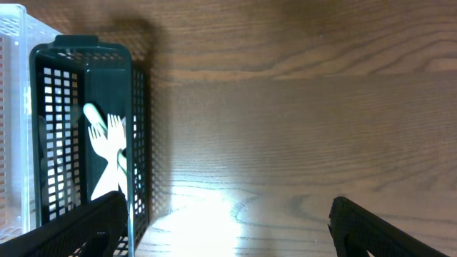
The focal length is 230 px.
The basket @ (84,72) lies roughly 37 cm from the fingertips.
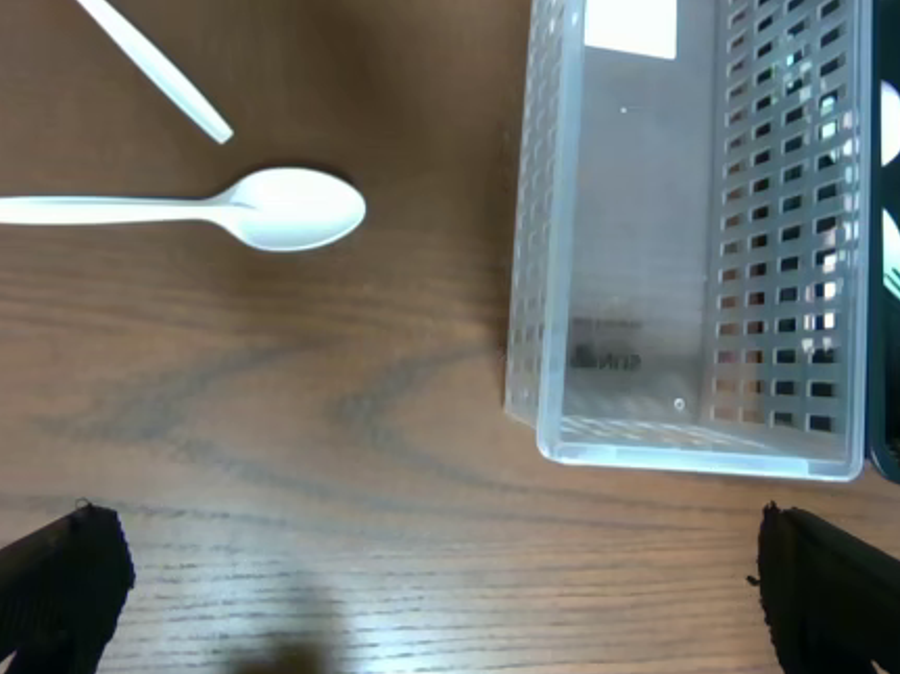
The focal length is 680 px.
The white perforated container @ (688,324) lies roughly 28 cm from the fingertips.
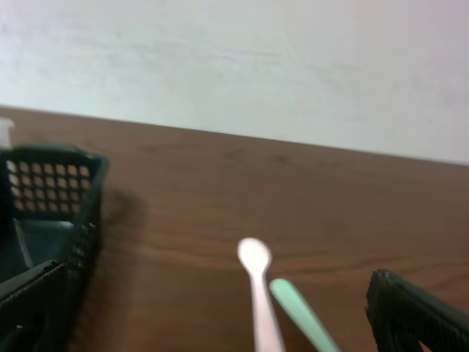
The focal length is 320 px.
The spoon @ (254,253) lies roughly 26 cm from the fingertips.
